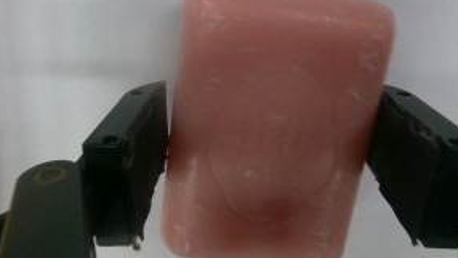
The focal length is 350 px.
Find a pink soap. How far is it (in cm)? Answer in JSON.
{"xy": [285, 45], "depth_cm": 7.4}
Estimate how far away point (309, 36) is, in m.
0.07
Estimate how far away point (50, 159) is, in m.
0.12
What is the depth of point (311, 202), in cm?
8.2
